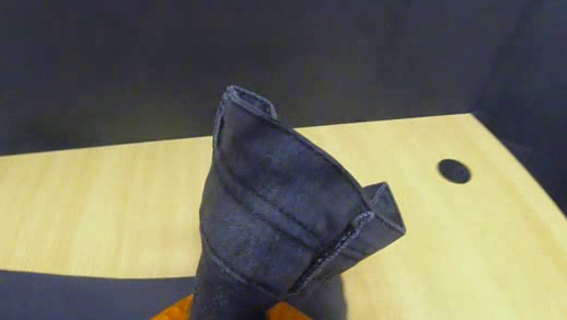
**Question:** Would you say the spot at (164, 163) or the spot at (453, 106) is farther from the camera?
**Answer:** Between the spot at (164, 163) and the spot at (453, 106), the greater distance from the camera belongs to the spot at (453, 106).

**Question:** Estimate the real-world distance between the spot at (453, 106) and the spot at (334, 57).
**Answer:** The Euclidean distance from the spot at (453, 106) to the spot at (334, 57) measures 7.4 inches.

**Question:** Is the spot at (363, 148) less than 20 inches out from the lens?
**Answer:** Yep

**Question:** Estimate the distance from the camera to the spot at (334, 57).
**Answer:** The picture puts the spot at (334, 57) at a depth of 12.8 inches.

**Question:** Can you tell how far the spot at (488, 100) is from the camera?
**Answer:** The camera sees the spot at (488, 100) at a depth of 16.4 inches.

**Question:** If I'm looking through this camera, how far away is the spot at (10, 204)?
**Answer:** The spot at (10, 204) appears at a camera distance of 9.9 inches.

